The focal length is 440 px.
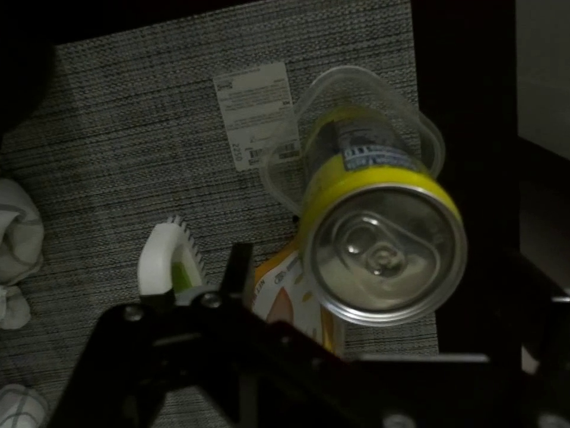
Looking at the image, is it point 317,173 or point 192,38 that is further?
point 192,38

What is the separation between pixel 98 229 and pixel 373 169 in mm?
234

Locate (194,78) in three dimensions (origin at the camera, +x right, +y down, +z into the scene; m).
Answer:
(-0.056, -0.084, 0.272)

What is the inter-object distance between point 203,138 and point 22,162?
0.410 feet

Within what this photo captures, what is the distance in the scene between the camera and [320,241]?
0.150 m

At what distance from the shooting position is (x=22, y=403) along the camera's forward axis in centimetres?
35.1

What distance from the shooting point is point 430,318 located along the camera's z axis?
0.337 meters

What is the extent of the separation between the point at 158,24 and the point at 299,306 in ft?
0.605

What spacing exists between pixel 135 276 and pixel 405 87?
23.3 centimetres

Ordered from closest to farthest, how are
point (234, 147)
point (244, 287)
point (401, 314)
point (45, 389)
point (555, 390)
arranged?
point (555, 390) < point (244, 287) < point (401, 314) < point (234, 147) < point (45, 389)

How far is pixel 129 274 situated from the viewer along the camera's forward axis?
32.8cm

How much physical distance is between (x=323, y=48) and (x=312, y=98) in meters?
0.030

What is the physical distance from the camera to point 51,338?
0.352m

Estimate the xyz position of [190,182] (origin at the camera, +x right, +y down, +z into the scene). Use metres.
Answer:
(-0.065, -0.021, 0.298)

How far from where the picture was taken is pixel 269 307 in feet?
0.887

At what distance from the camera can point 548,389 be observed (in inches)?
3.03

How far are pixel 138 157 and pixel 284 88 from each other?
0.107m

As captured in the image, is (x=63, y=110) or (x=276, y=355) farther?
(x=63, y=110)

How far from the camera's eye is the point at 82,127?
28.5cm

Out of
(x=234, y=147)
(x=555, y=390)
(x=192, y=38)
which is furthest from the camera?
(x=234, y=147)

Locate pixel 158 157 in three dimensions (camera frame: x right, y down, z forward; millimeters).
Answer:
(-85, -37, 291)

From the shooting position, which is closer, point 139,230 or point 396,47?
point 396,47

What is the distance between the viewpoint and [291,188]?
11.61 inches
